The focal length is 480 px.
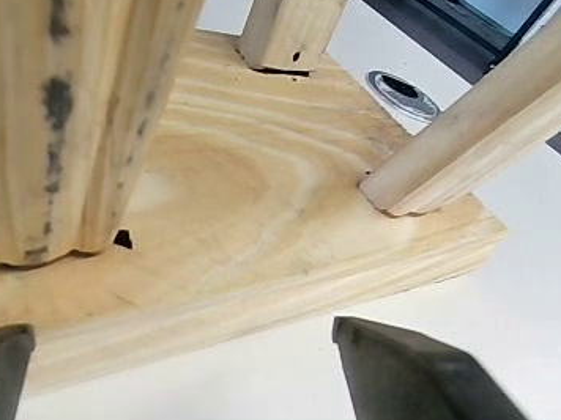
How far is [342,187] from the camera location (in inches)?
8.15

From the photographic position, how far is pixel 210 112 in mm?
208

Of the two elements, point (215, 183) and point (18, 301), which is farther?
point (215, 183)

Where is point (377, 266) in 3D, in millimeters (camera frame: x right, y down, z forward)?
(36, 22, 185)

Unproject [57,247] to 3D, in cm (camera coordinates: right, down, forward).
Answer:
(-5.6, 0.9, 11.4)

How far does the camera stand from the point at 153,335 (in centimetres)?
12.7

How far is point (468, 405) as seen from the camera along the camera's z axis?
0.211ft

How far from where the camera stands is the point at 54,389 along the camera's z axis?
0.116m

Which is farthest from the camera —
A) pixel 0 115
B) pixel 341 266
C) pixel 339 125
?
pixel 339 125

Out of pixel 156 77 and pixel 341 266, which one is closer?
pixel 156 77

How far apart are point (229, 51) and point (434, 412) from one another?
8.94 inches

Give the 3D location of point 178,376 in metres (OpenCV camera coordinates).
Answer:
(-0.030, 0.050, 0.135)

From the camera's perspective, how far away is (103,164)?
10.6cm

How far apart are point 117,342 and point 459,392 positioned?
86 millimetres

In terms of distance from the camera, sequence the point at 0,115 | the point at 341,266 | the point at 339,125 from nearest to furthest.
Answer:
the point at 0,115
the point at 341,266
the point at 339,125

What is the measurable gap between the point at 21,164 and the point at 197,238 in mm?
63

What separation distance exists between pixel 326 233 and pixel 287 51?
0.396ft

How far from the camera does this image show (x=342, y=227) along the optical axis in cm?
18.7

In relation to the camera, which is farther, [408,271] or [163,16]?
[408,271]

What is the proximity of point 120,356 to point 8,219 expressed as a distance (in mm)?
48

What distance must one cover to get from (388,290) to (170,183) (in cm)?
10.2

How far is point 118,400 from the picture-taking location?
12.2 cm

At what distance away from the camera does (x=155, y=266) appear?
0.131 meters
